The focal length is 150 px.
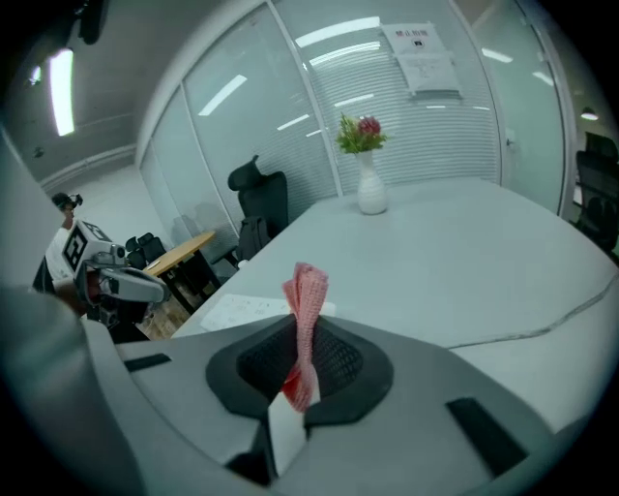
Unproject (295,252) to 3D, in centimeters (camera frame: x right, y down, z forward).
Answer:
(-3.2, 2.2, 40.8)

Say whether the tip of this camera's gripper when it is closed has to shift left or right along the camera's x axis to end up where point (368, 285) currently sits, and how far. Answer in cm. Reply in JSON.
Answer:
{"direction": "right", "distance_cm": 10.7}

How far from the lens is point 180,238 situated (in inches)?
86.62

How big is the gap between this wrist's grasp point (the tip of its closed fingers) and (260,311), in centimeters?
13.0

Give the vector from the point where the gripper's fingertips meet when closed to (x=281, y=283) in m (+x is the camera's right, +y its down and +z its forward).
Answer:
(-0.045, 0.029, 0.192)

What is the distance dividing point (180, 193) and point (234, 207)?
108.7 cm

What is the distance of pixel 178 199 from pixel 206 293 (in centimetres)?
141.9

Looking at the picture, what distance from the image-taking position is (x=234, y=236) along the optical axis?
1529 mm

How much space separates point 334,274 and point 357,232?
18.1 centimetres

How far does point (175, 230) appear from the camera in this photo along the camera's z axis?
2.126 metres

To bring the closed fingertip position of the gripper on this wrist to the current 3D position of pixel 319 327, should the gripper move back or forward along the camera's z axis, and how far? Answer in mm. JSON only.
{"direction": "back", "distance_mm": 20}

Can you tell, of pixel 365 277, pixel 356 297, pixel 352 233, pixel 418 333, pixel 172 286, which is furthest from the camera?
pixel 172 286

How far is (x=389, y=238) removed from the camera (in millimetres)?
319

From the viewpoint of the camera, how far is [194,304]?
1640 mm

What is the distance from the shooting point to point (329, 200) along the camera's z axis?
90.1cm

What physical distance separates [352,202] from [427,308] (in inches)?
23.96

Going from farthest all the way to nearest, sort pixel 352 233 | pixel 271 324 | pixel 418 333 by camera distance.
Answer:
pixel 352 233 > pixel 418 333 > pixel 271 324

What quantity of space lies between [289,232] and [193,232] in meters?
2.062

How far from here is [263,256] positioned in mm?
450

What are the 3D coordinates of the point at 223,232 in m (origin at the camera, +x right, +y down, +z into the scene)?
(-0.961, -0.143, 1.563)

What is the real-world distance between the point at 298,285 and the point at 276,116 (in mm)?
1139

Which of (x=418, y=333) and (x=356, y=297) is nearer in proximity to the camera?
(x=418, y=333)

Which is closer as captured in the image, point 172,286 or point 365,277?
point 365,277

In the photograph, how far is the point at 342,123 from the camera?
1.126ft

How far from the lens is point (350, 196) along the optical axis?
2.733ft

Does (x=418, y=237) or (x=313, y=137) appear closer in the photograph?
(x=418, y=237)

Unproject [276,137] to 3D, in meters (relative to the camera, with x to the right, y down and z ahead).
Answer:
(-0.211, -0.740, 0.867)
